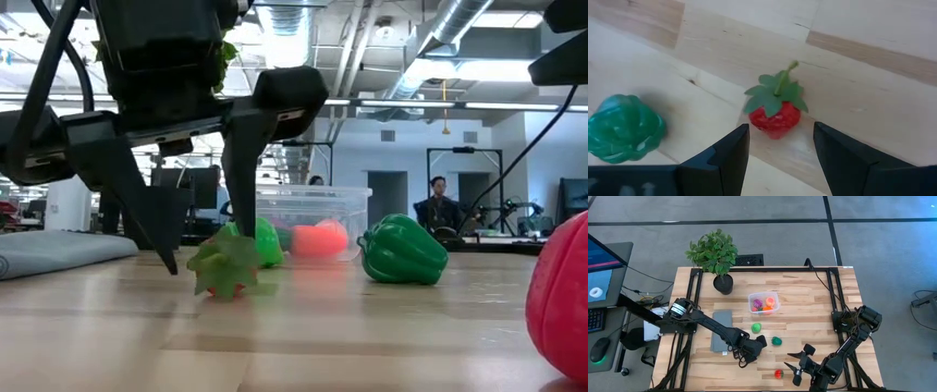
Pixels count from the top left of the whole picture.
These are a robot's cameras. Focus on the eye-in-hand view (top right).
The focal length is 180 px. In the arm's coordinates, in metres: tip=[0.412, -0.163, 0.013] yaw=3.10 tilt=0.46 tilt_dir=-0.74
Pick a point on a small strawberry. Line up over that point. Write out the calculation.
Small strawberry: pixel (776, 111)
Where the gripper would land: (780, 131)
Gap right in the image ≈ -0.002 m
Gap up in the image ≈ 0.013 m
Image right, in the arm's axes = (cos(yaw), sin(yaw)) = (cos(3.10), sin(3.10)) = (-0.999, 0.042)
Image up, in the arm's axes = (-sin(yaw), cos(yaw)) = (-0.042, -0.999)
Move = gap right · image right + gap up · image up = -0.002 · (-0.999, 0.042) + 0.013 · (-0.042, -0.999) = (0.001, -0.013) m
New position = tip + move = (0.412, -0.163) + (0.001, -0.013) = (0.413, -0.176) m
Length of the move = √(0.001² + (-0.013)²) = 0.013 m
Lined up already (within 0.02 m)? 0.013 < 0.02, so yes
